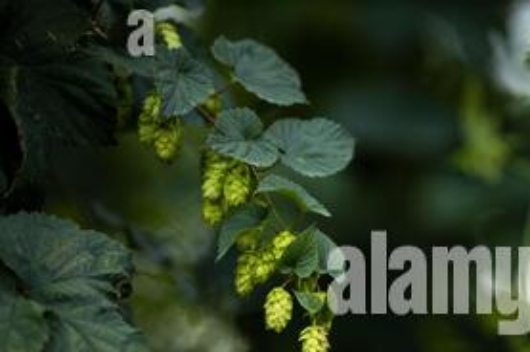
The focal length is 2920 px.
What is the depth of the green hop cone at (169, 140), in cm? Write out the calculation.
Opposite edges: (174, 119), (161, 159)
Actual size ≈ 2.5 cm
Apparent size = √((174 − 161)² + (159 − 119)²) = 42 px
Distance = focal length × actual size / apparent size = 2920 × 2.5 / 42 = 173.8 cm
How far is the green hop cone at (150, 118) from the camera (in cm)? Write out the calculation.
Opposite edges: (150, 93), (150, 144)
Actual size ≈ 3.0 cm
Apparent size = 144 − 93 = 51 px
Distance = focal length × actual size / apparent size = 2920 × 3.0 / 51 = 171.8 cm
